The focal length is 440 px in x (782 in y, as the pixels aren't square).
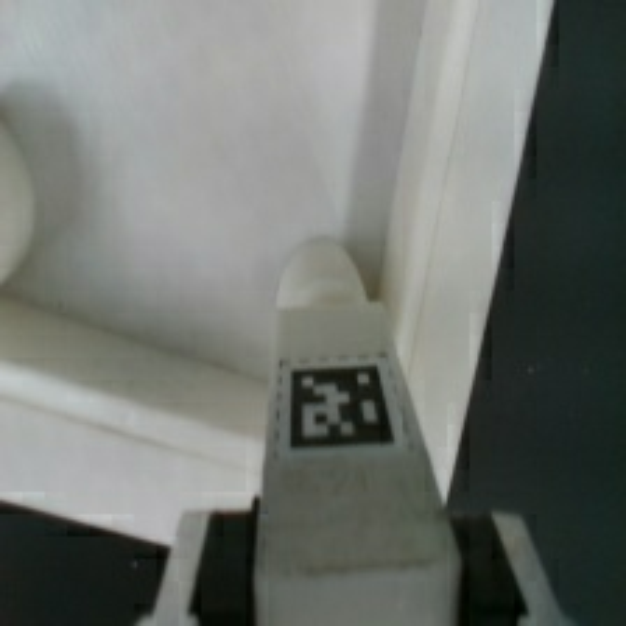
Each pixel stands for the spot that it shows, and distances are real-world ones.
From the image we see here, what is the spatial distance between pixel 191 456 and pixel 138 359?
0.093 ft

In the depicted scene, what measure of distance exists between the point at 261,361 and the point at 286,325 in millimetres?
62

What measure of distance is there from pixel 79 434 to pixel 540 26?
15.0cm

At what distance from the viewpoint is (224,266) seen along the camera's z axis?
155 millimetres

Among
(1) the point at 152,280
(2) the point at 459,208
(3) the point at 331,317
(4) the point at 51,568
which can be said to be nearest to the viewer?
(3) the point at 331,317

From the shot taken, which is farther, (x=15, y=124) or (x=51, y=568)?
(x=51, y=568)

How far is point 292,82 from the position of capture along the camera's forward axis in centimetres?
14.5

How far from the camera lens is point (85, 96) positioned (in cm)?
14.1

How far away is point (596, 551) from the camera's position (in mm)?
197

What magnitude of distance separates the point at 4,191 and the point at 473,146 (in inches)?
5.48

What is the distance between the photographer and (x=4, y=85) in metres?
0.138

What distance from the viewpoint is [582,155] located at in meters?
0.160

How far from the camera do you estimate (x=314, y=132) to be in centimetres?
14.8

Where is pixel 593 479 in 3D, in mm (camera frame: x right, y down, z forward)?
(118, 41, 189)

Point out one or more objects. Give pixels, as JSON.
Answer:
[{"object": "leg", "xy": [342, 392]}]

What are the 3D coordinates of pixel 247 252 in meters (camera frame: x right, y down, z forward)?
(-0.025, -0.011, 0.155)

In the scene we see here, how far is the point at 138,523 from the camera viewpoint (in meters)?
0.144

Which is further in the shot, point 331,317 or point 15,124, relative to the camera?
point 15,124
